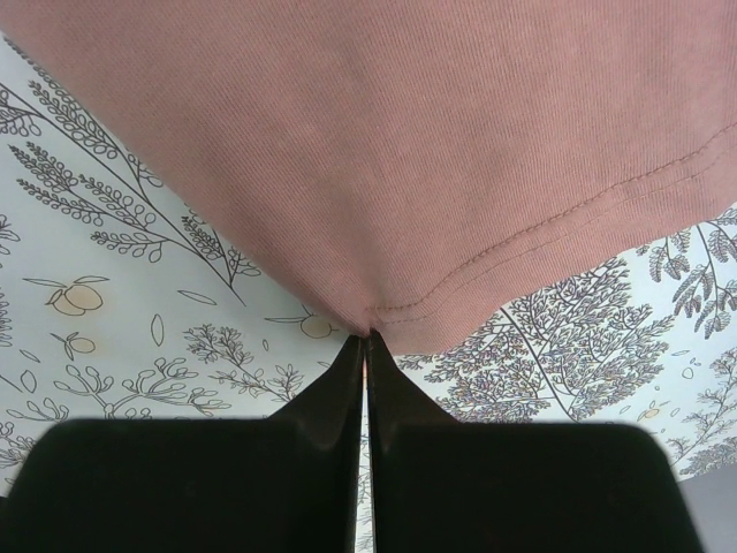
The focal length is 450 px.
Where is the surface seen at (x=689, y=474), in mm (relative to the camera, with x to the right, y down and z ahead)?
(208, 125, 290)

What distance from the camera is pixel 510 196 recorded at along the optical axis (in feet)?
0.389

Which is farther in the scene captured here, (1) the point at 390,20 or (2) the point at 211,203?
(2) the point at 211,203

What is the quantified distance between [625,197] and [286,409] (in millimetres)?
106

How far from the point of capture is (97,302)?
12.4 cm

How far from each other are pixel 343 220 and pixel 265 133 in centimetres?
2.9

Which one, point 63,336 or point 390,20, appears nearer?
point 390,20

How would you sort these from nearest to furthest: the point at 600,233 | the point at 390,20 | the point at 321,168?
the point at 390,20 → the point at 321,168 → the point at 600,233

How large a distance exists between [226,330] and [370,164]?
0.229 ft

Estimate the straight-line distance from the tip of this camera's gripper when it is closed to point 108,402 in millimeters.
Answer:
91

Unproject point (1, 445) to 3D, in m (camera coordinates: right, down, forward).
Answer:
(-0.132, 0.059, 0.161)

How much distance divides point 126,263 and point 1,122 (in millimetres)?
40

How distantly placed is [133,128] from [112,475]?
3.21 inches

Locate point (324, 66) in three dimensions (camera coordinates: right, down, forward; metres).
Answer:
(-0.009, -0.043, 0.090)

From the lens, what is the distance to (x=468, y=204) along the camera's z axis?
0.119 m

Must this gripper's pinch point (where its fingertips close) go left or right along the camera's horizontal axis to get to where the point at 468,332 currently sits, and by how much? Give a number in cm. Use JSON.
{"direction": "right", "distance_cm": 3.4}

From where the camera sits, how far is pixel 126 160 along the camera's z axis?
9.9 centimetres

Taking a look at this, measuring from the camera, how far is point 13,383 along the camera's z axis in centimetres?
14.1

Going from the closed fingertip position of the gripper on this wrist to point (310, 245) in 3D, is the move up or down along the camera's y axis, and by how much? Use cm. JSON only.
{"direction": "up", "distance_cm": 2.8}

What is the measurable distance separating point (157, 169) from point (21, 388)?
3.82 inches

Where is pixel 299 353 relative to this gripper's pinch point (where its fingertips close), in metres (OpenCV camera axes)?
(-0.022, 0.005, 0.002)

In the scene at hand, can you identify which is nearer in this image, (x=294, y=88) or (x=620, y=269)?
(x=294, y=88)

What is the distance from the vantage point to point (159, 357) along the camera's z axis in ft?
0.469

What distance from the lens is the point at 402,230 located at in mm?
120

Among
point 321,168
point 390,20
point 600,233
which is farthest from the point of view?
point 600,233

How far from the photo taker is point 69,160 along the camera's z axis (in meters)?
0.097

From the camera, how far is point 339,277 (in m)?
0.127
